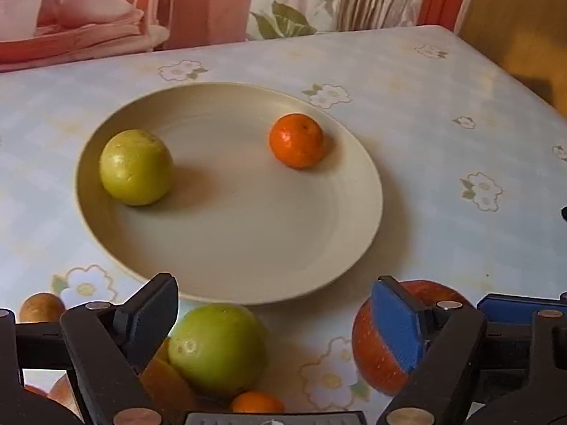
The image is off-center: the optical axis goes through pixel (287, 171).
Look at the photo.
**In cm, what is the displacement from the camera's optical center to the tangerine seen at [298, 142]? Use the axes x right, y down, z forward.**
(1.8, -2.0, 31.8)

